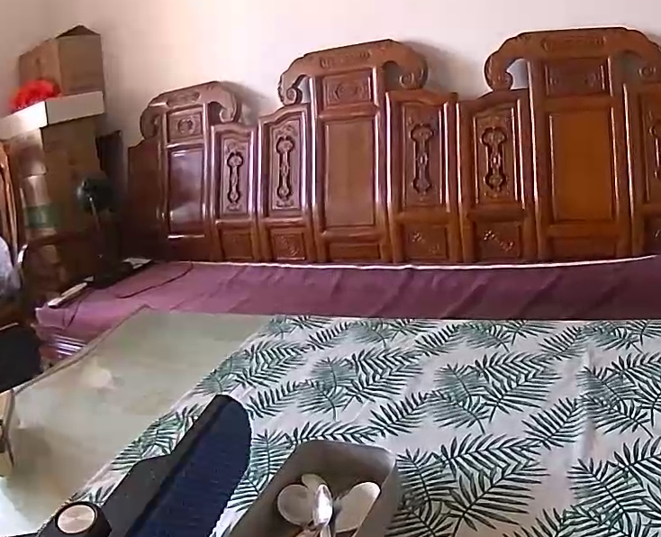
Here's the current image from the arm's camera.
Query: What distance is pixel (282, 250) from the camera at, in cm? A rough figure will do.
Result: 188cm
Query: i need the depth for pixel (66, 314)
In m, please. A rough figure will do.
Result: 1.68m
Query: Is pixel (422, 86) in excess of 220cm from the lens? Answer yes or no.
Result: no
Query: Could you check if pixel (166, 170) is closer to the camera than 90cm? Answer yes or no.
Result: no
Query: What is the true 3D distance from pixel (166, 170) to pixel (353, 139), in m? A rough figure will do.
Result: 0.84m
